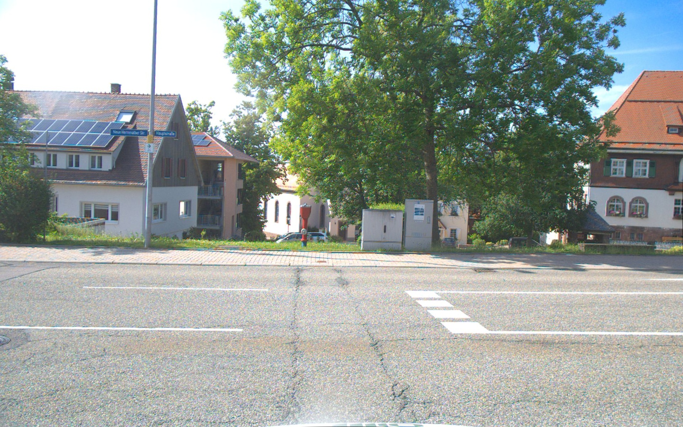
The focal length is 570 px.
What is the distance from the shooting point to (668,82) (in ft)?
201

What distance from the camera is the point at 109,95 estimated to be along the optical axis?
4334 cm

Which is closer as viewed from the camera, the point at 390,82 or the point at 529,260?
the point at 529,260

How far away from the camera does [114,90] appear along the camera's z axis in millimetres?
43831

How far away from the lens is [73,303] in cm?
835

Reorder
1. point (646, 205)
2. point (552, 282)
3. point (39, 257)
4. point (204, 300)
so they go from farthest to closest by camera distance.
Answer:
point (646, 205) > point (39, 257) > point (552, 282) > point (204, 300)

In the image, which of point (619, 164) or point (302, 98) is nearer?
point (302, 98)

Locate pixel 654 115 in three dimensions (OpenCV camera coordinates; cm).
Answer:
(3153, -925, 5884)

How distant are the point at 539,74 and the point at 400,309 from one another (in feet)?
31.0

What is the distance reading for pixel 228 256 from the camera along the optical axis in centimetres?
1441

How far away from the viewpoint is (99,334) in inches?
259

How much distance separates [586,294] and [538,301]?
61.2 inches

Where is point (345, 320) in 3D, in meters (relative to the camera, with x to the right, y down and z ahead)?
(-0.03, 1.38, 7.50)

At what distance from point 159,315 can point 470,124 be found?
10621 mm

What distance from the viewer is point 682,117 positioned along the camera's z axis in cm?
5820

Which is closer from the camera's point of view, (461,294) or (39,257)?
(461,294)

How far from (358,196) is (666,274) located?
660 inches

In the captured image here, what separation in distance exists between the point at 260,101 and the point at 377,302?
13.1m

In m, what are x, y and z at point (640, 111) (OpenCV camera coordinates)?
(30.38, -9.67, 59.41)

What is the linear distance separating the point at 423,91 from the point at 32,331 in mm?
12645

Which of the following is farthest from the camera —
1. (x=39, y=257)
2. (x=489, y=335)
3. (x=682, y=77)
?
(x=682, y=77)

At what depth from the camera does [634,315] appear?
829 cm

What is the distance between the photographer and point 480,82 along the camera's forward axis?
55.3 ft
